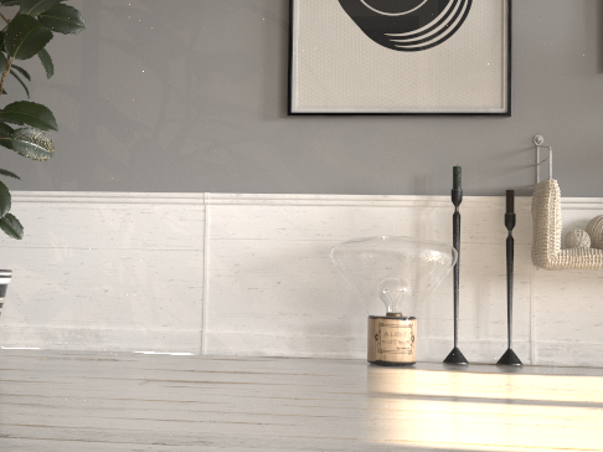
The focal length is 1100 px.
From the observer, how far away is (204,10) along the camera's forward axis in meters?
4.14

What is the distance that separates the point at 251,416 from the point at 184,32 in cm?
214

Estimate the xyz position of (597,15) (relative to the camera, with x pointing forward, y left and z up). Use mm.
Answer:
(4055, -1066, 763)

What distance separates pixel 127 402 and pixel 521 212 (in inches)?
78.1

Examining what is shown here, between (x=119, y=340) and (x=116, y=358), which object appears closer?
(x=116, y=358)

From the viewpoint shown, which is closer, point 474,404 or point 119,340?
point 474,404

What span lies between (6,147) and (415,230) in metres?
1.52

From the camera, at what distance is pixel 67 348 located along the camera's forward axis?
13.4 ft

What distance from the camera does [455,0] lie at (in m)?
4.06

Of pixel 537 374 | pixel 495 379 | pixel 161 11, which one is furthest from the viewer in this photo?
pixel 161 11

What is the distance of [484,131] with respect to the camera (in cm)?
406

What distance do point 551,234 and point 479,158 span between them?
1.54ft

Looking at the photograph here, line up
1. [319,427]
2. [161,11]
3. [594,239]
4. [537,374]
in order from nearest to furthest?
[319,427] → [537,374] → [594,239] → [161,11]

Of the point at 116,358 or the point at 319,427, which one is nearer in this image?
the point at 319,427

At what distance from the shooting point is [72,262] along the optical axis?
13.5ft

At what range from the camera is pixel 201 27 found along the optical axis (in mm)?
4138

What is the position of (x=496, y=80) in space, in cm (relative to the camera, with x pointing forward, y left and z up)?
(404, -71, 53)

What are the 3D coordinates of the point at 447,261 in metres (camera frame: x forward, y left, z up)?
(3.68, -0.48, -0.12)

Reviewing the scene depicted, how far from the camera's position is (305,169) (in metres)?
4.09

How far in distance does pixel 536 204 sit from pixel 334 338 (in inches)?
33.9

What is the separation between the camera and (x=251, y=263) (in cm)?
409

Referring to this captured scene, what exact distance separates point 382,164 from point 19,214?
4.58 ft

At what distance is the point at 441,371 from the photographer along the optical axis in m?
3.60
